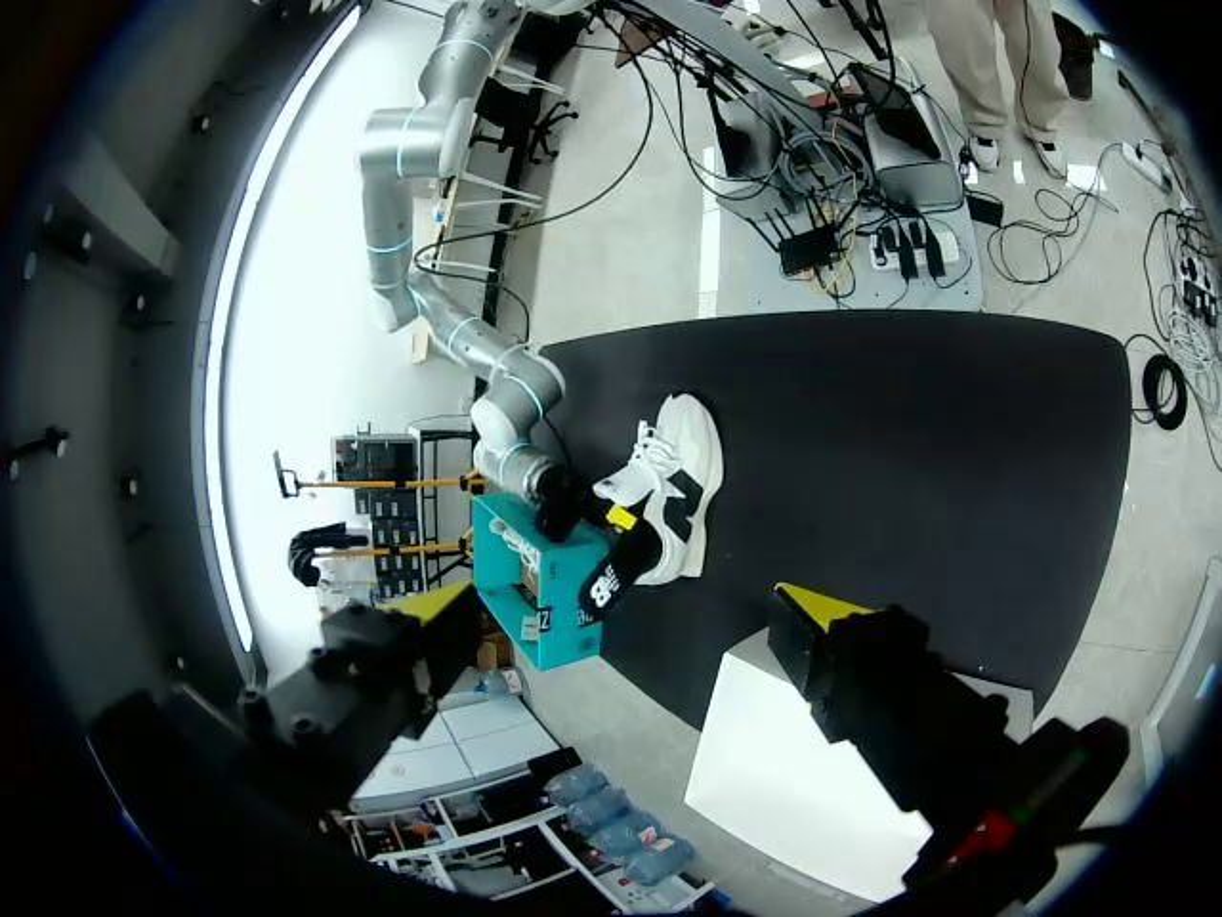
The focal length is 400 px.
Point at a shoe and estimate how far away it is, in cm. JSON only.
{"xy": [673, 472], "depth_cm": 55.5}
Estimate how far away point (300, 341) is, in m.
2.425
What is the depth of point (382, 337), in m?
2.872
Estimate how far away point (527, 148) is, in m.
2.968
